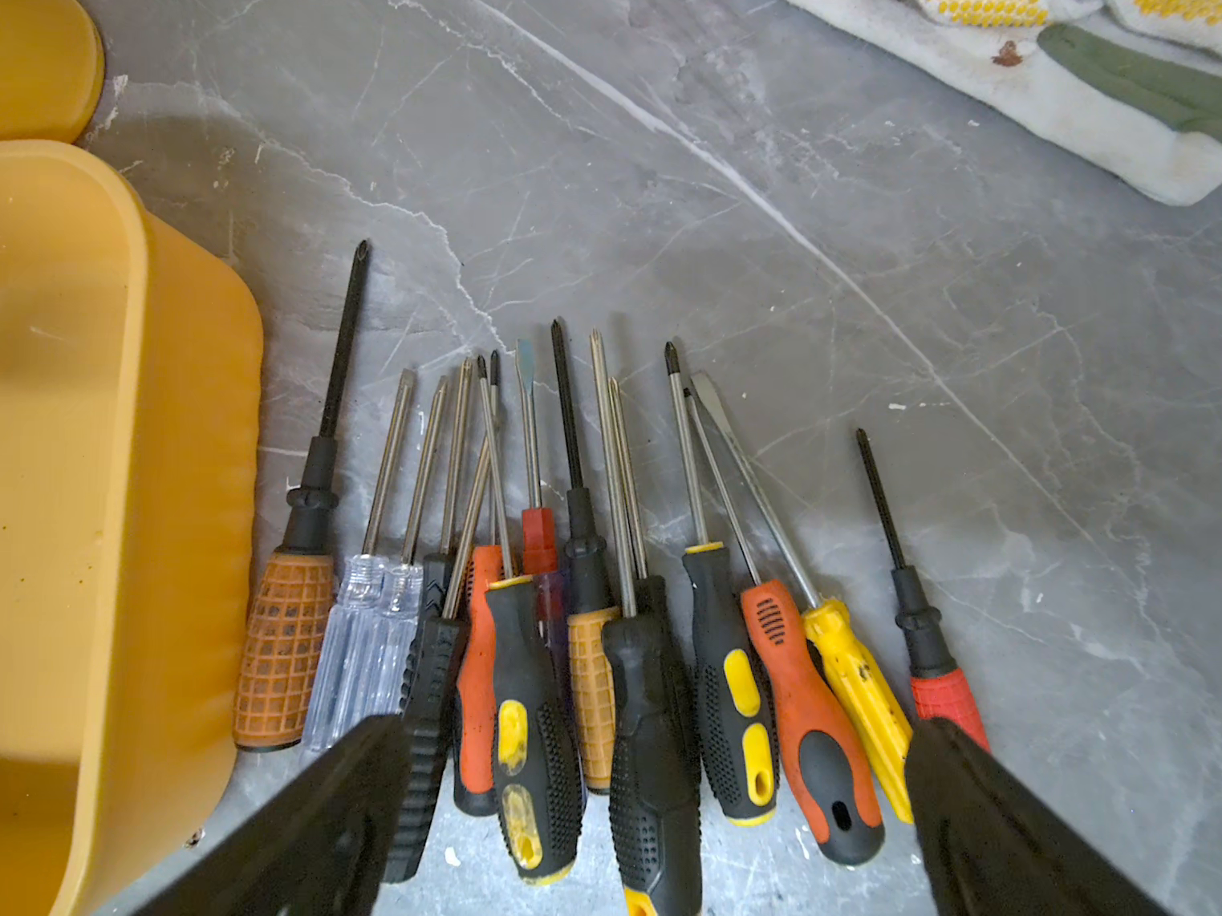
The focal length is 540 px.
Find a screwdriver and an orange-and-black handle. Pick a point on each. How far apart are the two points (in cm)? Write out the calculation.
Screwdriver: at (942, 693), depth: about 18.2 cm
Orange-and-black handle: at (830, 777), depth: about 17.0 cm
Gap across the image: about 4.6 cm
Depth gap = 18.2 - 17.0 = 1.2 cm
Distance = sqrt(gap across the image^2 + depth gap^2) = sqrt(4.6^2 + 1.2^2) = 4.8 cm
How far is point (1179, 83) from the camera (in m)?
0.20
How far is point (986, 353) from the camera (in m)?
0.21
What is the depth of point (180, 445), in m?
0.18
